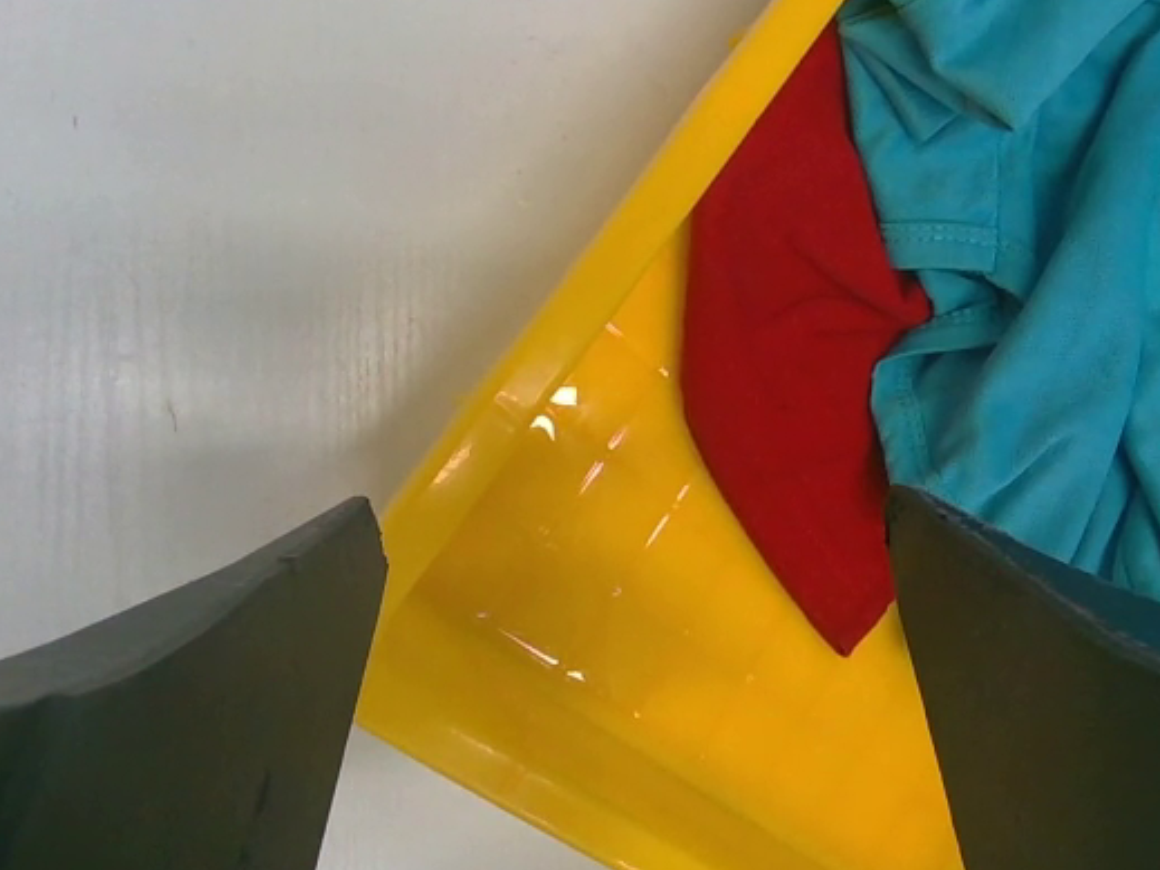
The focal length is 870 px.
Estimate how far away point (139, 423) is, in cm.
20.2
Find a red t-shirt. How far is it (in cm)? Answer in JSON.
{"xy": [787, 376], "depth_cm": 25.4}
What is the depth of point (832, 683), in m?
0.270
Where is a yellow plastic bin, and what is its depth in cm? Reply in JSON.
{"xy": [597, 618], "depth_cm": 24.1}
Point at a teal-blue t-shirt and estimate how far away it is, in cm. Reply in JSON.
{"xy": [1132, 262], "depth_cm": 24.3}
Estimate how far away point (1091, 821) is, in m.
0.083
